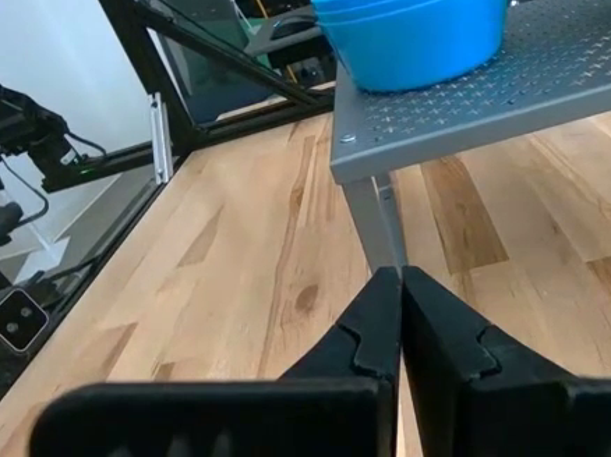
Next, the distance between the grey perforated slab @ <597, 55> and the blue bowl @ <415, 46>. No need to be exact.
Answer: Roughly 0.09 metres
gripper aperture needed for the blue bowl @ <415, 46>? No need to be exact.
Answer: Roughly 0.04 metres
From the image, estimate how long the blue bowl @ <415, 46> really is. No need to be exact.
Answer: Roughly 0.09 metres
